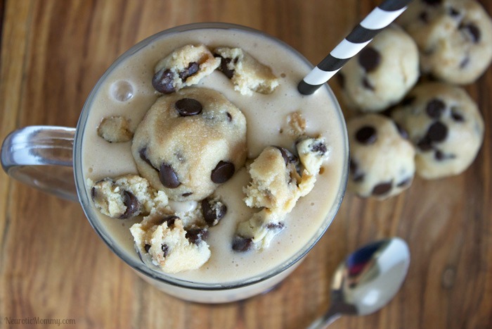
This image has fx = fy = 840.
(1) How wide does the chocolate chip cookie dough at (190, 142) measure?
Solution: about 0.036 meters
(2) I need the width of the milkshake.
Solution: about 0.085 meters
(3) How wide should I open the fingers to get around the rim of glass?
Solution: about 0.085 meters
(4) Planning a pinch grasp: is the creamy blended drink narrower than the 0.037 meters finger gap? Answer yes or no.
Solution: no
